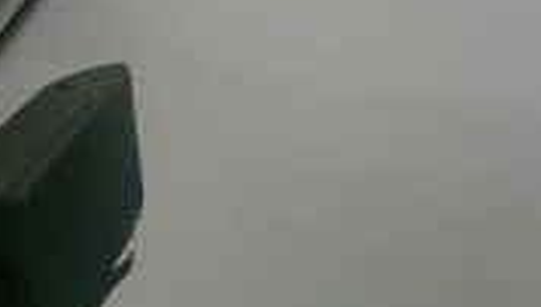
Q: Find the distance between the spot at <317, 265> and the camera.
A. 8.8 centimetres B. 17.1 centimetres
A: B.
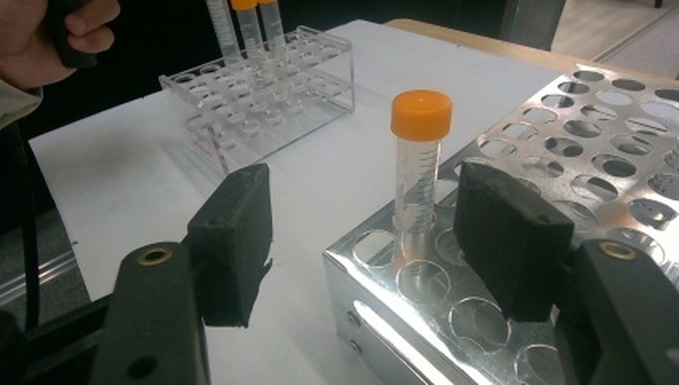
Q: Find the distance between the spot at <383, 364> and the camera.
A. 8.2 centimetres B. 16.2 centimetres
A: B.
